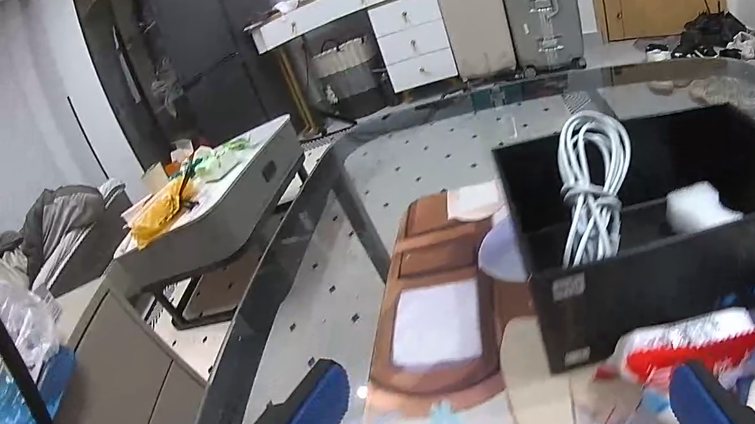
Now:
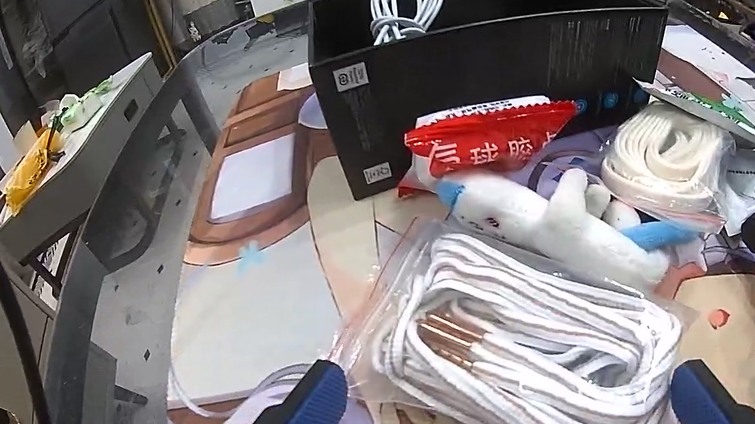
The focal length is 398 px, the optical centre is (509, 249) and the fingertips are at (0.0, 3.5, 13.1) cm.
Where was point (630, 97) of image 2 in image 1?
out of view
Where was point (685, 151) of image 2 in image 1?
out of view
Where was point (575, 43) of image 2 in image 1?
out of view
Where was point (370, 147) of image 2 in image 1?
[575, 338]
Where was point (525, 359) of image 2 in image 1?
out of view
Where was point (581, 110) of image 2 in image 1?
out of view
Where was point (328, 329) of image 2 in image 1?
out of view
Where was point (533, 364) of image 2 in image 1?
out of view
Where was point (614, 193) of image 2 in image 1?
out of view
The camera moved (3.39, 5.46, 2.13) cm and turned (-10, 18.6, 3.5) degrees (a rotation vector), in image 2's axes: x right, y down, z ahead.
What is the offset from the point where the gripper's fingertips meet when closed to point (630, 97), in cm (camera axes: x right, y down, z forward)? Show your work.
Same point in image 1: out of view, so can't triangulate
Depth by eye ≈ 20.4 cm
Right of the camera ≈ 6.8 cm
Down from the camera ≈ -8.5 cm
Offset = (right, down, depth) - fingertips = (6.8, -8.5, 20.4) - (0.0, 3.5, 13.1) = (6.8, -12.0, 7.3) cm
If I closed now, would that point be between the fingertips? no
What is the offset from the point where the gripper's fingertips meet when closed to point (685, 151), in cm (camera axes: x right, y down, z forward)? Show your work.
Same point in image 1: out of view, so can't triangulate
Depth by eye ≈ 17.0 cm
Right of the camera ≈ 8.3 cm
Down from the camera ≈ -4.6 cm
Offset = (right, down, depth) - fingertips = (8.3, -4.6, 17.0) - (0.0, 3.5, 13.1) = (8.3, -8.1, 3.9) cm
If I closed now, would that point be between the fingertips? no
